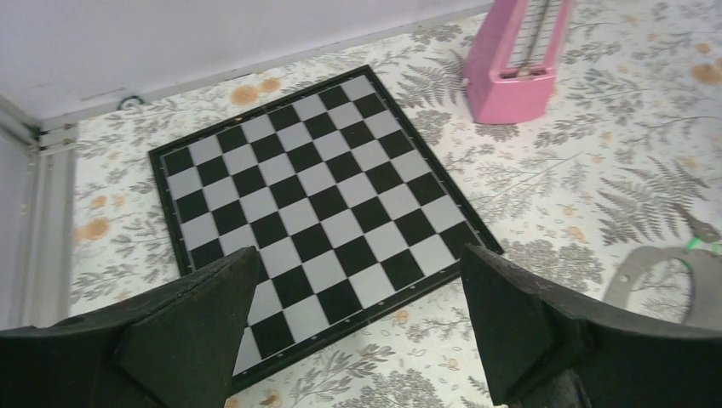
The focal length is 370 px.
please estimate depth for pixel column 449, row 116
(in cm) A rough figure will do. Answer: Roughly 49 centimetres from the viewpoint.
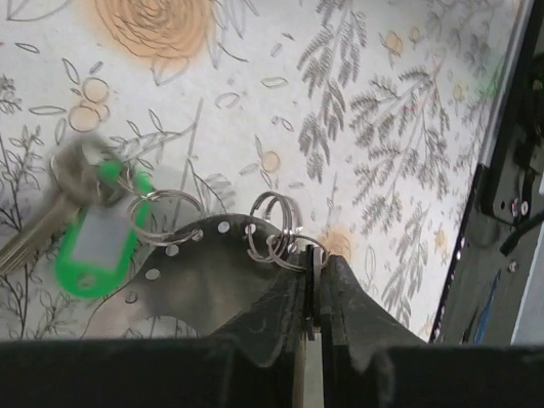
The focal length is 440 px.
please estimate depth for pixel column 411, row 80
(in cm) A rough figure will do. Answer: Roughly 25 centimetres from the viewpoint.
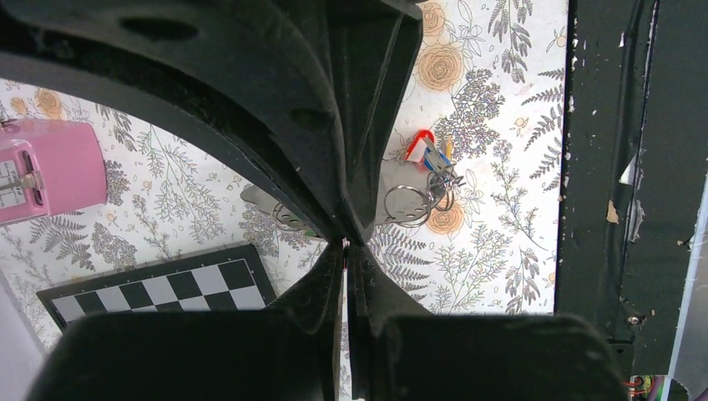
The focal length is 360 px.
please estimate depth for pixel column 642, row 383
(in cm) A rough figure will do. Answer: Roughly 42 centimetres from the viewpoint.
